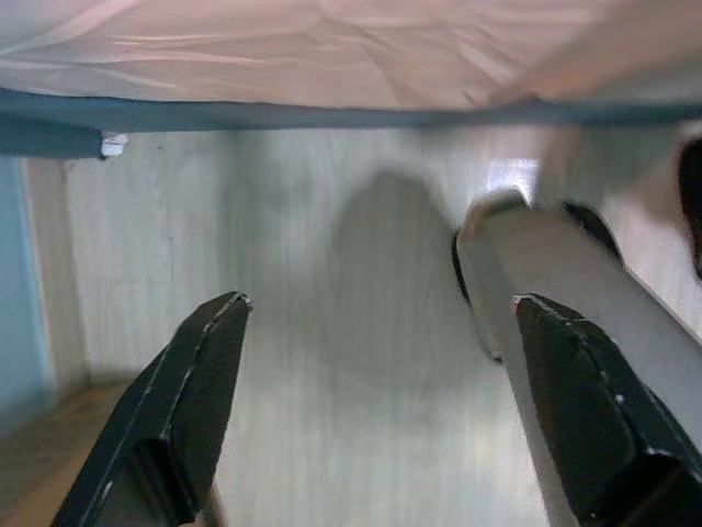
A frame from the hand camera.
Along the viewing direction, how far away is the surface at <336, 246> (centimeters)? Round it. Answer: Relative to the camera, the surface at <336, 246> sits at a depth of 63 cm.
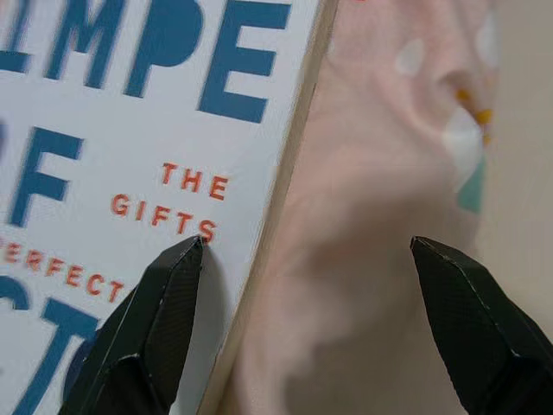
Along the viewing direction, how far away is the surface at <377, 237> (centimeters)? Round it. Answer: Relative to the camera, the surface at <377, 237> sits at a depth of 11 cm.
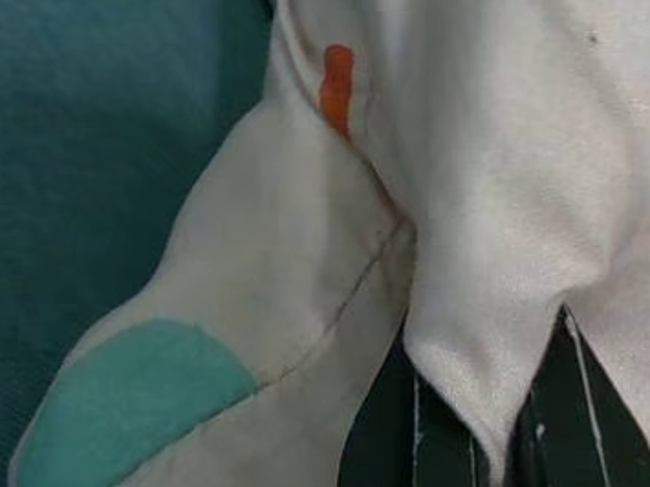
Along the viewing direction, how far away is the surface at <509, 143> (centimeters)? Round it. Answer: Relative to the camera, the surface at <509, 143> sits at a depth of 8 cm.
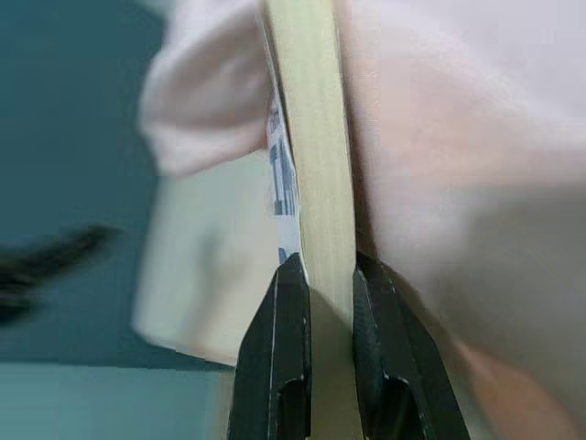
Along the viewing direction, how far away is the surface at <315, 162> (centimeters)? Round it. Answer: Relative to the camera, the surface at <315, 162> sits at a depth of 9 cm.
